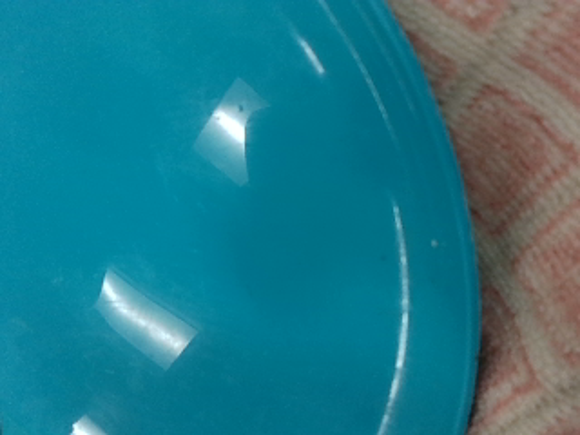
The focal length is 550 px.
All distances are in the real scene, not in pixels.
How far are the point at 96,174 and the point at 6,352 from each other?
0.180 ft

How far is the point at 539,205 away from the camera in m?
0.077

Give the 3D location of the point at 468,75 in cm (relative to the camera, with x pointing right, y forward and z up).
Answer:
(2.4, 7.8, 2.0)

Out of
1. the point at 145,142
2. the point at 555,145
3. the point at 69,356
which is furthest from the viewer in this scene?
the point at 69,356

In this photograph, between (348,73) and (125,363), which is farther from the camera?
(125,363)

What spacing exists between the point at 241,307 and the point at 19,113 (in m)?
0.058

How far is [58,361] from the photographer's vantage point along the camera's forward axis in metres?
0.124

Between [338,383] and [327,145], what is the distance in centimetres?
4.2

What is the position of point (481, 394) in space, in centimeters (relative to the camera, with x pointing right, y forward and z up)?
(2.8, 8.5, -2.7)

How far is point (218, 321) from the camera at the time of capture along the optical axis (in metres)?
0.104

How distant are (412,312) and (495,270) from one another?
0.014 metres

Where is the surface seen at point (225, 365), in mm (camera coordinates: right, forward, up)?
(-14, 106, -28)

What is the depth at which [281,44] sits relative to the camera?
87mm

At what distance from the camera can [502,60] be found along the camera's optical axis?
7.5 centimetres

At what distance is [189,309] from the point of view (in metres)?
0.106

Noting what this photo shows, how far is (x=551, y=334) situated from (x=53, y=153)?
0.093 m

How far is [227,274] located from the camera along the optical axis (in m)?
0.101

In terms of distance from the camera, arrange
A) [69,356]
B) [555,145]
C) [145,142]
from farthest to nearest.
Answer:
[69,356], [145,142], [555,145]

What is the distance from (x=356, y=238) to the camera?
9.0 cm

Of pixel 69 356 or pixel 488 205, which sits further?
pixel 69 356

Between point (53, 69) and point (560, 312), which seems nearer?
point (560, 312)

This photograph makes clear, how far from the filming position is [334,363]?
0.096m
